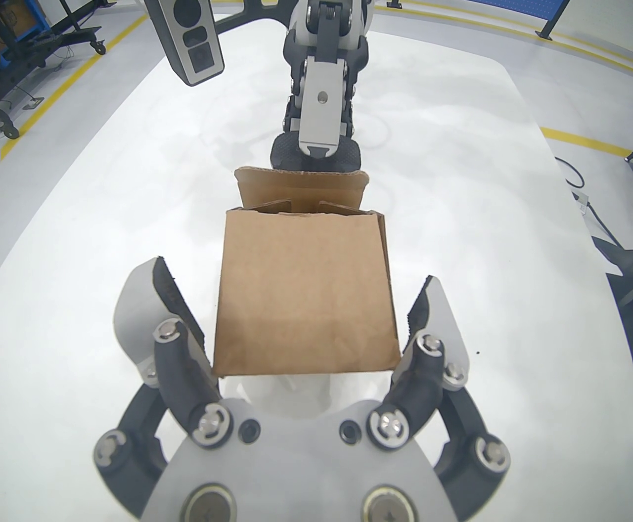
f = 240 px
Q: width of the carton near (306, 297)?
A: about 8.2 cm
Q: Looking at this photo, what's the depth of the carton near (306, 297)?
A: about 11.0 cm
